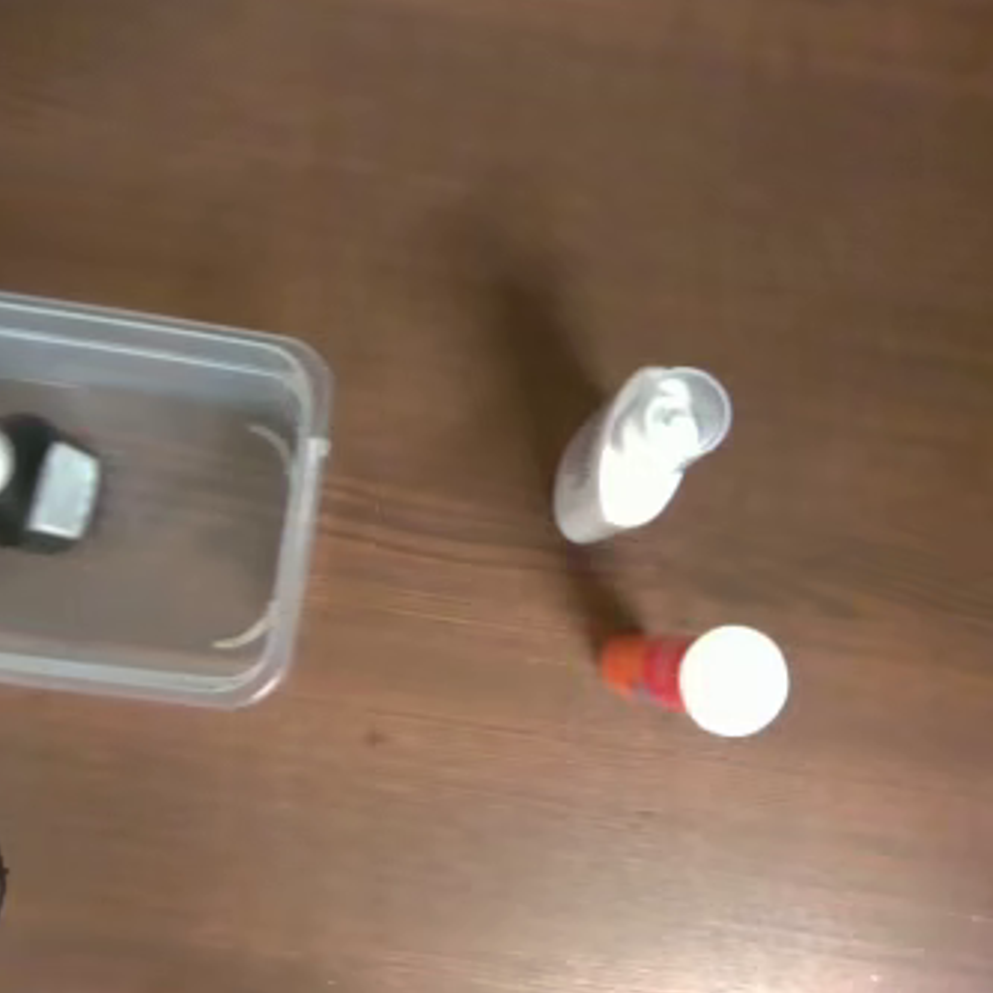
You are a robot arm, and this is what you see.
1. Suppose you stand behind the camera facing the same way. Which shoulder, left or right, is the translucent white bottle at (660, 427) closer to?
Right
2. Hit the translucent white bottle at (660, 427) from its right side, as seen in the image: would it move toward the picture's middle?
Yes
